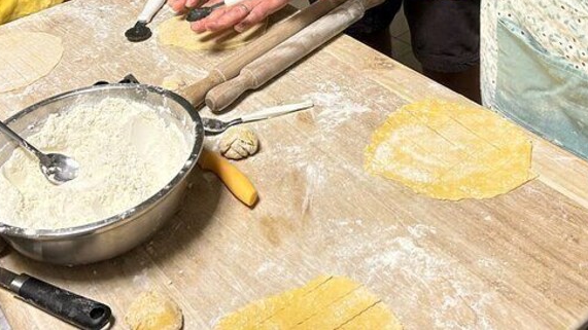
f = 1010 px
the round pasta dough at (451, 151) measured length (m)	0.20
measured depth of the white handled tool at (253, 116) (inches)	54
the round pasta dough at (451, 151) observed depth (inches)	50
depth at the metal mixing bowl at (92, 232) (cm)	109
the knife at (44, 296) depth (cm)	111
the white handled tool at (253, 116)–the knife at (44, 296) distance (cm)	38
